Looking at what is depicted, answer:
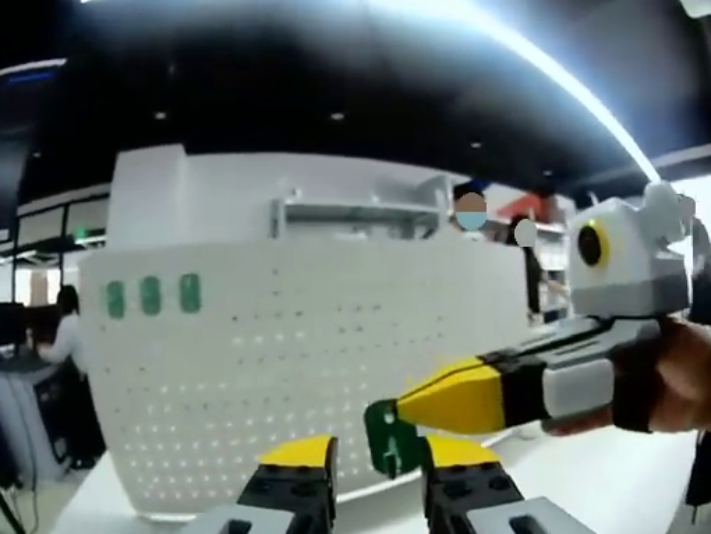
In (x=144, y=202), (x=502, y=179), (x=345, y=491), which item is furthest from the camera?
(x=502, y=179)

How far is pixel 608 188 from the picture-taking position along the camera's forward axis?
3801mm

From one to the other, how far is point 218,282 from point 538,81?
303.7 centimetres

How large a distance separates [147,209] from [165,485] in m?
2.673

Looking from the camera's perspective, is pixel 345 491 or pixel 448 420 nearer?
pixel 448 420

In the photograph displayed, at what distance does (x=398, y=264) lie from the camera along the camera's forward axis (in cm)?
40.3

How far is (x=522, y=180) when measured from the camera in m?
3.746

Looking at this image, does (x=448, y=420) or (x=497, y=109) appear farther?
(x=497, y=109)

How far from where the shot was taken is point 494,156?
10.535 feet

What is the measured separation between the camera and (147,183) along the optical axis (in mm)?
2194

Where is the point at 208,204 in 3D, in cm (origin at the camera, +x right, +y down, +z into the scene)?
(-140.1, -62.2, 254.1)

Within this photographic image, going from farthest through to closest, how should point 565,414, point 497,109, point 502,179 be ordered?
point 502,179 > point 497,109 > point 565,414

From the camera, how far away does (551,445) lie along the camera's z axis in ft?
1.222

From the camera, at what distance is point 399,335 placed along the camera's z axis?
39.2 centimetres

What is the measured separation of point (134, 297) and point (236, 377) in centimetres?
15.7

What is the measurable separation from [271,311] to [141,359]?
0.176 m

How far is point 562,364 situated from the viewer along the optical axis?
3.59 inches

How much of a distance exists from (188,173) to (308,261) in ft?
9.258

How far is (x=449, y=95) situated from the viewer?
2273mm

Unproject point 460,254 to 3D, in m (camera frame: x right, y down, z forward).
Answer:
(0.165, -0.022, 0.447)

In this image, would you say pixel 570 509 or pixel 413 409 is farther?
pixel 570 509

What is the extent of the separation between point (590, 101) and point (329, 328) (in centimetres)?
287.2

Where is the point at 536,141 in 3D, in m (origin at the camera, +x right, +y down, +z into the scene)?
(2.120, -1.579, 2.857)
